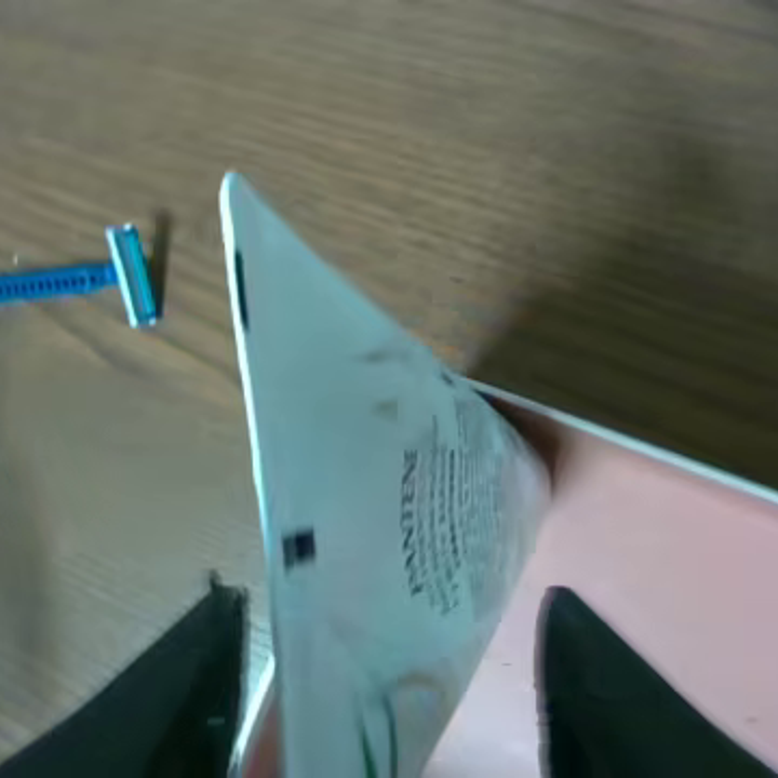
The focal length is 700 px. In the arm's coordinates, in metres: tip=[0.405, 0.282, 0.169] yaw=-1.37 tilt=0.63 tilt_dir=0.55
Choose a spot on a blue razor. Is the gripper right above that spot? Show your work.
Blue razor: at (63, 282)
Going straight down, the gripper lands at: (506, 552)
Error right in the image: about -0.198 m
Error up in the image: about 0.116 m
Image right, in the arm's axes = (cos(yaw), sin(yaw)) = (cos(-1.37), sin(-1.37)) = (0.199, -0.980)
Image up, in the arm's axes = (-sin(yaw), cos(yaw)) = (0.980, 0.199)
Move = error right * image right + error up * image up = -0.198 * (0.199, -0.980) + 0.116 * (0.980, 0.199) = (0.074, 0.217) m
New position = tip + move = (0.405, 0.282) + (0.074, 0.217) = (0.479, 0.499) m
Length of the move = sqrt(0.074^2 + 0.217^2) = 0.229 m
Lined up (within 0.02 m)? 0.229 >= 0.02, so no
